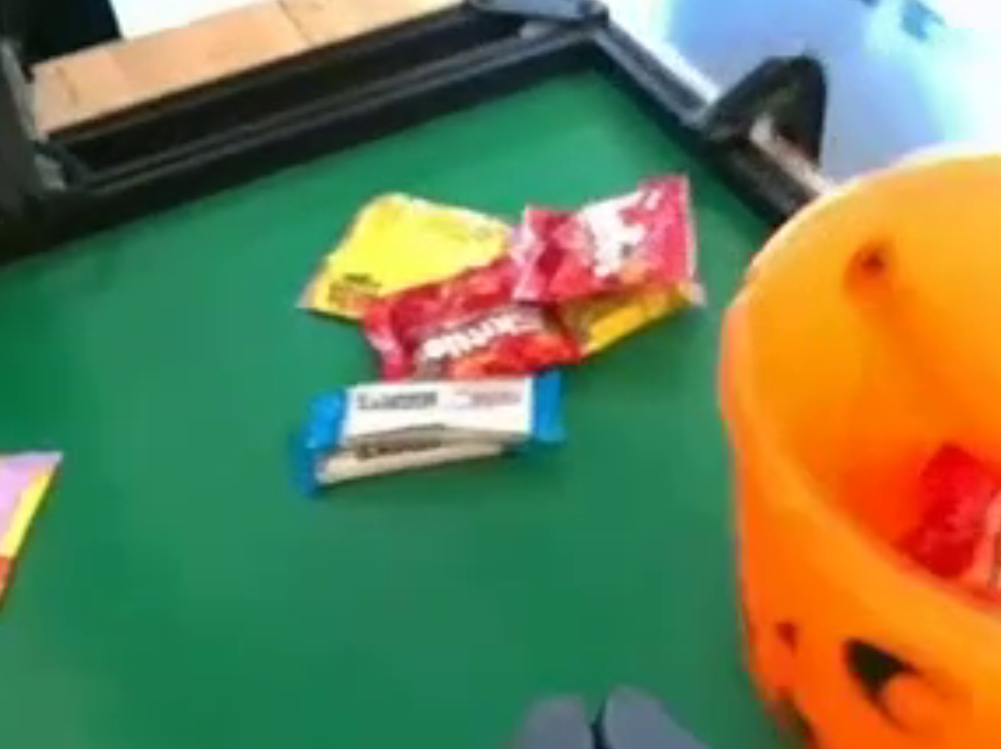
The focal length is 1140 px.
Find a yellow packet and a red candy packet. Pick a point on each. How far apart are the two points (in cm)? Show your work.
Yellow packet: at (418, 243), depth ~ 51.3 cm
Red candy packet: at (596, 250), depth ~ 46.8 cm
Offset in the image plane ~ 7.8 cm
Depth offset = 51.3 - 46.8 = 4.5 cm
Distance = sqrt(offset in the image plane**2 + depth offset**2) = sqrt(7.8**2 + 4.5**2) = 9.0 cm
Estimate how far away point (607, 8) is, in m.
0.603
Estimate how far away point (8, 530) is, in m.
0.428
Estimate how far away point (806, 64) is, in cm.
53.0
